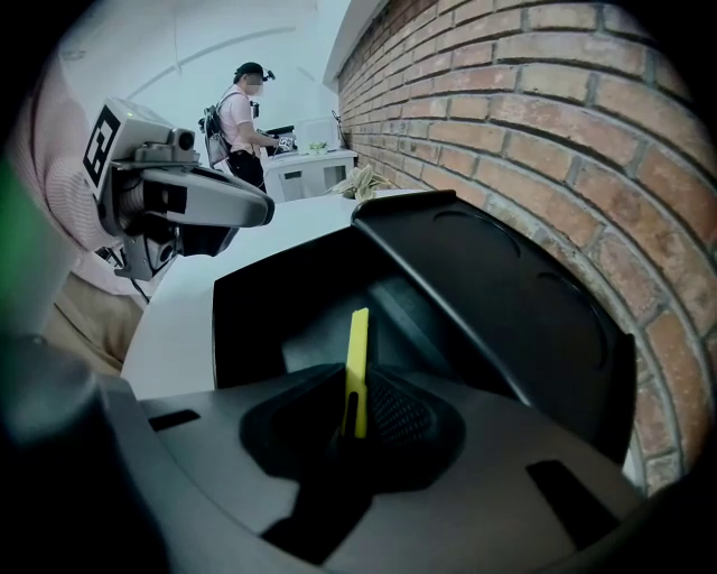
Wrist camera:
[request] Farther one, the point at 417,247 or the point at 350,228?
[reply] the point at 350,228
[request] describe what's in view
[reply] A gripper holds a slim yellow tool over an open black container on a white table, with another gripper device at left, a brick wall at right and a person in a cap working at a table in the background.
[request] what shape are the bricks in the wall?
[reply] rectangular
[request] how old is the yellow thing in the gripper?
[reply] Can't tell its age from a photo.
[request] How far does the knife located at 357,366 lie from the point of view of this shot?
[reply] 11.1 cm
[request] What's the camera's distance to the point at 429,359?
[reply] 12.4 cm
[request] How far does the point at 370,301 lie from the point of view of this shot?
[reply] 16.4 cm
